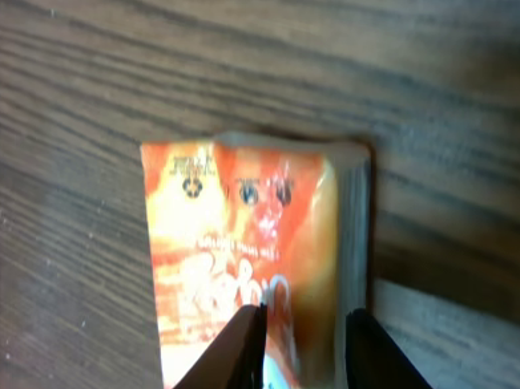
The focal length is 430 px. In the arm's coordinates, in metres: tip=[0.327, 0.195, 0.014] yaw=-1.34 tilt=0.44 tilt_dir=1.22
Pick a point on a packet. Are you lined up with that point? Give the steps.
Packet: pixel (257, 198)
Going straight down, the gripper lands at: (308, 328)
Offset right in the image ~ -0.014 m
Offset up in the image ~ 0.028 m
Image right, in the arm's axes = (cos(yaw), sin(yaw)) = (cos(-1.34), sin(-1.34)) = (0.229, -0.973)
Image up, in the arm's axes = (-sin(yaw), cos(yaw)) = (0.973, 0.229)
Move = offset right * image right + offset up * image up = -0.014 * (0.229, -0.973) + 0.028 * (0.973, 0.229) = (0.024, 0.020) m
Target = tip + move = (0.327, 0.195) + (0.024, 0.020) = (0.351, 0.215) m
Length of the move = sqrt(0.024**2 + 0.020**2) = 0.031 m
Lined up (within 0.02 m)? 0.031 >= 0.02, so no
